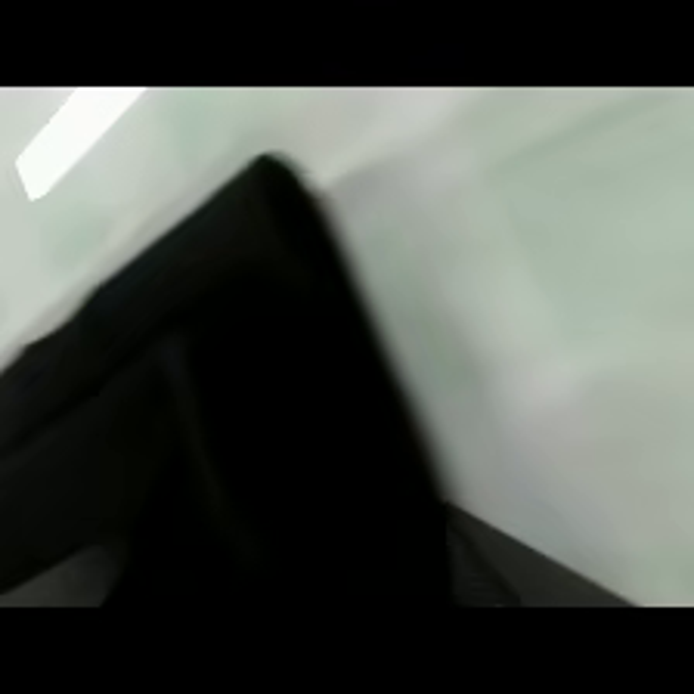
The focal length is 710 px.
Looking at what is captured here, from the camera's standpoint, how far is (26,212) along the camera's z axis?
0.826 ft

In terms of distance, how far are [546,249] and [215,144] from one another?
0.10 meters

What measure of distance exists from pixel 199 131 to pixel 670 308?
0.13m

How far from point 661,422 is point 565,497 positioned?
2.6 centimetres

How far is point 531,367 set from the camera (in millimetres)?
152

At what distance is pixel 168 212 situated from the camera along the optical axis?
209 millimetres

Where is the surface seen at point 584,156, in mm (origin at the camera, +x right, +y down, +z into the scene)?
(55, -44, 138)

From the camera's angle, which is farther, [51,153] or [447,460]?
[51,153]

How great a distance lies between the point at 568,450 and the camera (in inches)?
5.94

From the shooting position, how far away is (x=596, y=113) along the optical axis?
13.5 cm

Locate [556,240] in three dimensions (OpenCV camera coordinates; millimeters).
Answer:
(52, -29, 144)

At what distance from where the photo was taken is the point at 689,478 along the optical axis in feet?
0.45

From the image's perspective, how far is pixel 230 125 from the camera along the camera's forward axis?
0.19 m

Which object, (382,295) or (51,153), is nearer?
(382,295)

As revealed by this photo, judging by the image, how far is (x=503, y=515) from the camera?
0.16m

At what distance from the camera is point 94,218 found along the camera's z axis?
23.0 cm

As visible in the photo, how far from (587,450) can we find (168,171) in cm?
13.7

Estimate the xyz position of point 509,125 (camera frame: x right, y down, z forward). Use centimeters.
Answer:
(4.2, -5.3, 14.5)

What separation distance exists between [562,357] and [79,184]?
6.41 inches

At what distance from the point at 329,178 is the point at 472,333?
52mm

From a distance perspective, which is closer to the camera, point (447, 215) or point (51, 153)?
point (447, 215)
